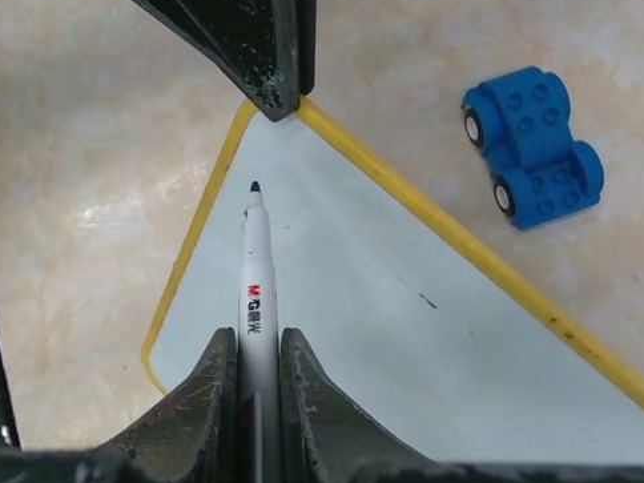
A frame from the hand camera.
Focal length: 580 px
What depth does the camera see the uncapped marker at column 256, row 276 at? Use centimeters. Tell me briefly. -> Looks like 14.7 centimetres.
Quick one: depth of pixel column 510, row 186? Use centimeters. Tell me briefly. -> Approximately 34.8 centimetres.
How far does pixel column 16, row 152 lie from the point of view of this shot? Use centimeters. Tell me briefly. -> 38.8 centimetres.
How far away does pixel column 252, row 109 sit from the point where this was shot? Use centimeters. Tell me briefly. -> Depth: 21.0 centimetres.
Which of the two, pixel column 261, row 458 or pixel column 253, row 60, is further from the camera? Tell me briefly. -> Pixel column 253, row 60 is the farther one.
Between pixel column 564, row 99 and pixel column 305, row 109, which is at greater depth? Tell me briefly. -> The more distant is pixel column 564, row 99.
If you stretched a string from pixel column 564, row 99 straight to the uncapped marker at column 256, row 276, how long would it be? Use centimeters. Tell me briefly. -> Roughly 28.0 centimetres in a straight line.
